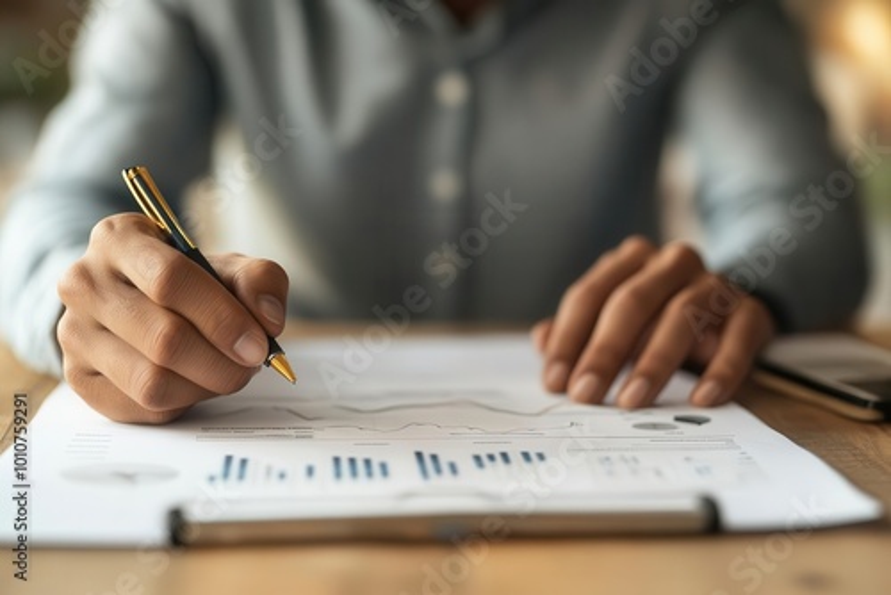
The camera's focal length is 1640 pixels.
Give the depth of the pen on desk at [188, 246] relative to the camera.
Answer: Roughly 69.0cm from the viewpoint.
